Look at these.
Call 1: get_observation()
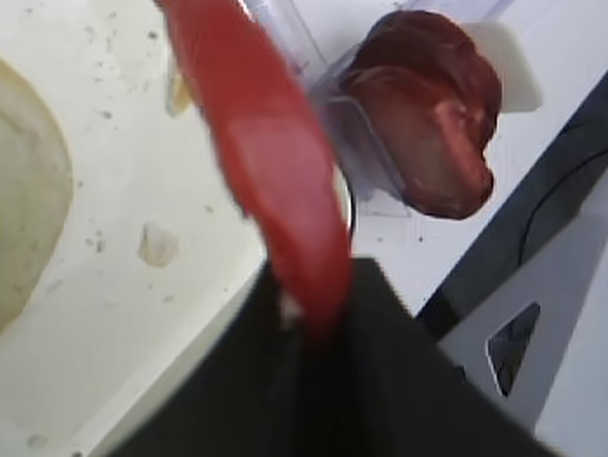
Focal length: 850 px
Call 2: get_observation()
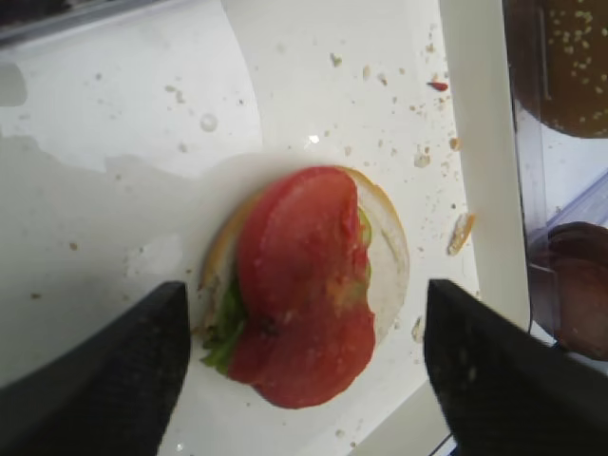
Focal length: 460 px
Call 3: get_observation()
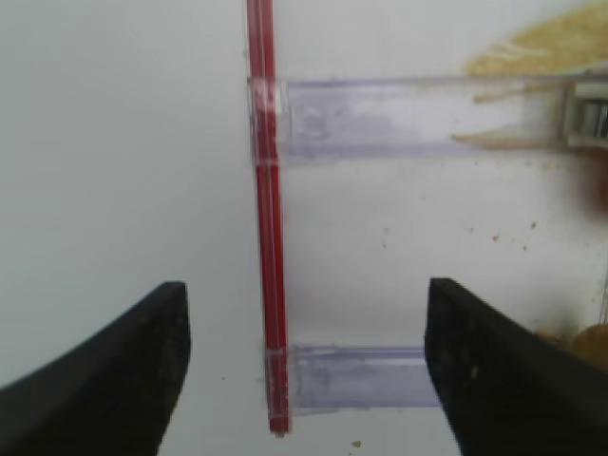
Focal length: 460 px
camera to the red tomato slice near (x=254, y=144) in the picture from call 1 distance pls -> I'd say 3.7 inches.
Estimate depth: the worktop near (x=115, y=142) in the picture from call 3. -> It's roughly 8.4 inches from the lens.
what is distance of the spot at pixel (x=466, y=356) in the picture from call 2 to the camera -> Its depth is about 3.7 inches.
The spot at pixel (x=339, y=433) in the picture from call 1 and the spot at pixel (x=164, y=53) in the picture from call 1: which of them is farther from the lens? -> The spot at pixel (x=164, y=53) in the picture from call 1, I'd say.
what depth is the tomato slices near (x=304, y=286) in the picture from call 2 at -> Approximately 5.9 inches.
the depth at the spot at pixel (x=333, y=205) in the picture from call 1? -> Looks like 3.8 inches.
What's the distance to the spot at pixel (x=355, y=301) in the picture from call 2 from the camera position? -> Roughly 6.7 inches from the viewpoint.
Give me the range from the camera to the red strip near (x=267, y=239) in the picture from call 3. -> The red strip near (x=267, y=239) in the picture from call 3 sits about 8.8 inches away.
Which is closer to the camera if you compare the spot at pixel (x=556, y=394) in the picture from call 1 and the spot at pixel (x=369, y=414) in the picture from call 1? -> Pretty sure it's the spot at pixel (x=369, y=414) in the picture from call 1.
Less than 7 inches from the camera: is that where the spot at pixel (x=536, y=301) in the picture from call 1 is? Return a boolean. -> False
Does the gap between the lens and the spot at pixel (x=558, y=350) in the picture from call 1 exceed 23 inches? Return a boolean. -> False
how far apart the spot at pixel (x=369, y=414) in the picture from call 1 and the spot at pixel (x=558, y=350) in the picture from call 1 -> Looks like 14.8 inches.
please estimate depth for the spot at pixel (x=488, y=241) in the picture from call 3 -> Somewhere near 8.7 inches.
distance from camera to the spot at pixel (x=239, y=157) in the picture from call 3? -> It's roughly 8.4 inches from the lens.
